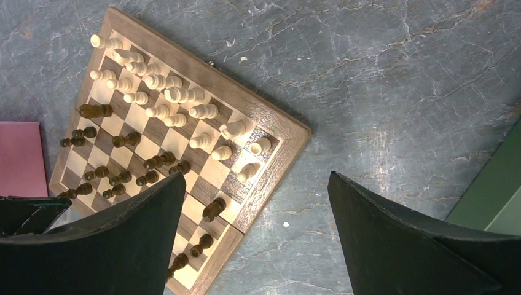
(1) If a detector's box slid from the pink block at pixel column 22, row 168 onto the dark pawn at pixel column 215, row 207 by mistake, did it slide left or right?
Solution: right
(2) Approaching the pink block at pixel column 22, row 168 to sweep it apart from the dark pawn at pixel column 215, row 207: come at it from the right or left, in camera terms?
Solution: right
